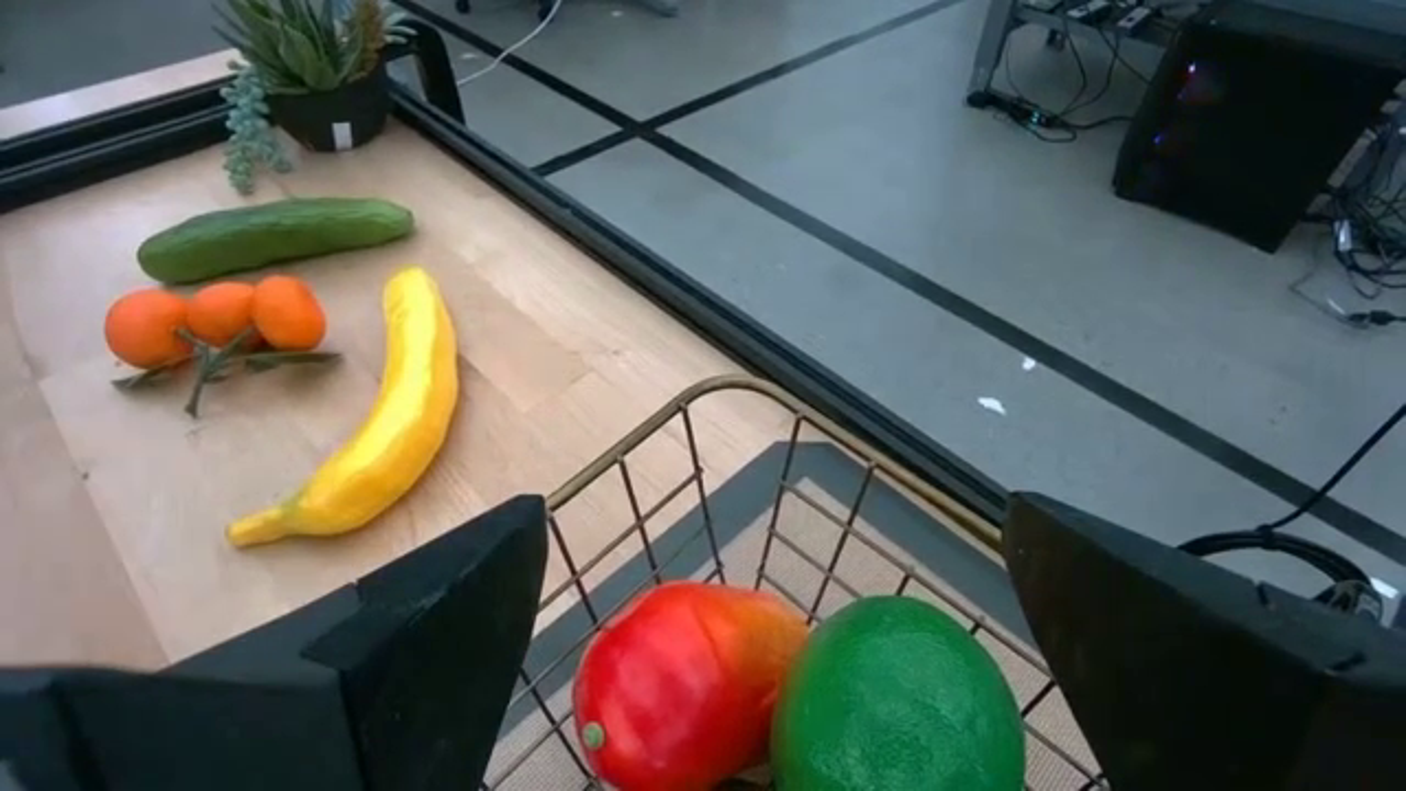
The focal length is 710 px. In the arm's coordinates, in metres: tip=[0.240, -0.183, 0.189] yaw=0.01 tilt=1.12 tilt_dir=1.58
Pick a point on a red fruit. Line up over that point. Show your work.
Red fruit: pixel (686, 662)
Going straight down, the gripper lands at: (747, 762)
Offset right in the image ~ -0.017 m
Offset up in the image ~ 0.023 m
Image right, in the arm's axes = (cos(yaw), sin(yaw)) = (cos(0.01), sin(0.01)) = (1.000, 0.010)
Image up, in the arm's axes = (-sin(yaw), cos(yaw)) = (-0.010, 1.000)
Move = offset right * image right + offset up * image up = -0.017 * (1.000, 0.010) + 0.023 * (-0.010, 1.000) = (-0.017, 0.023) m
Target = tip + move = (0.240, -0.183) + (-0.017, 0.023) = (0.223, -0.160) m
Distance to move = sqrt((-0.017)**2 + 0.023**2) = 0.029 m
Already lined up (within 0.02 m)? 0.029 >= 0.02, so no
